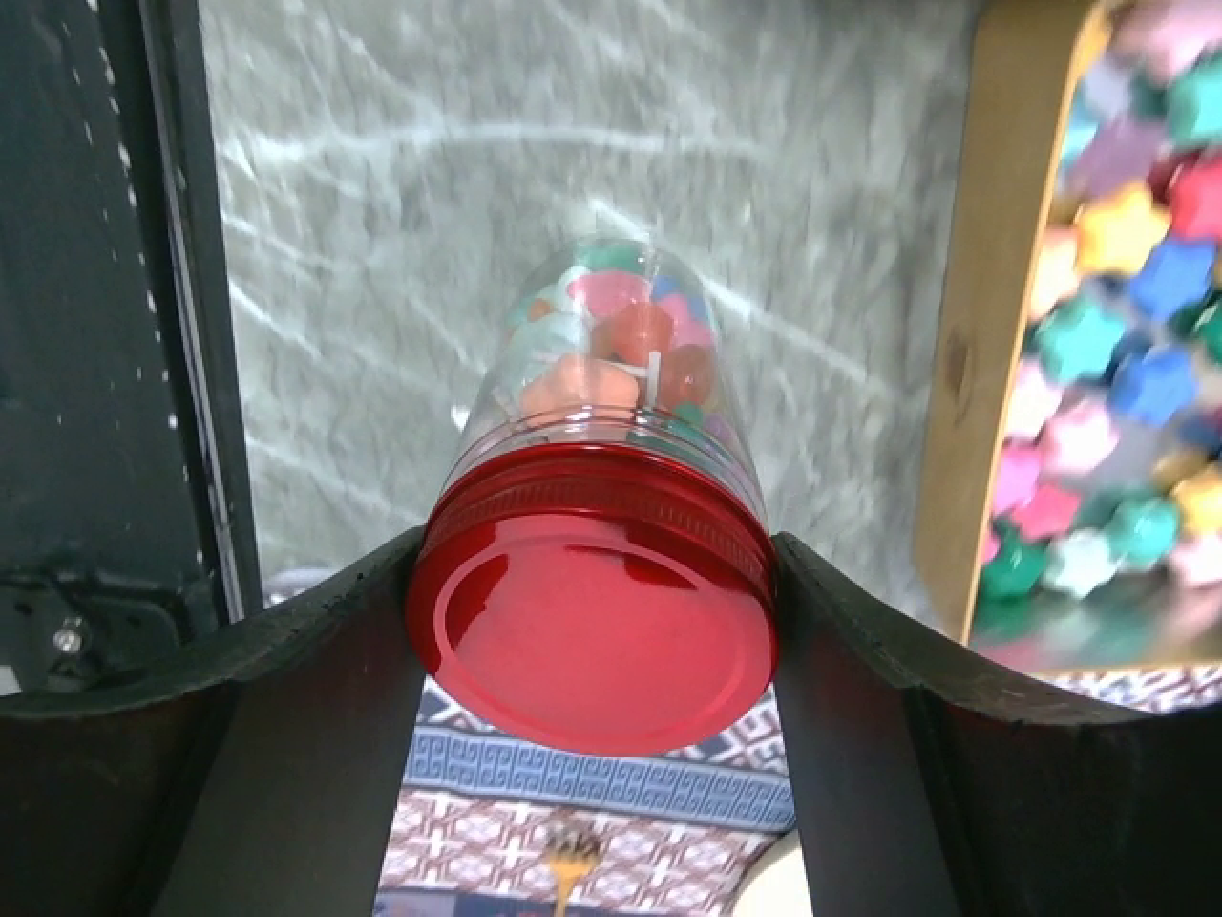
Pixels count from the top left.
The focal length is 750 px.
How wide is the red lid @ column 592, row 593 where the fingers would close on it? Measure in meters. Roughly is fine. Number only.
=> 0.06
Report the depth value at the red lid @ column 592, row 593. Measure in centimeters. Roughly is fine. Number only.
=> 12
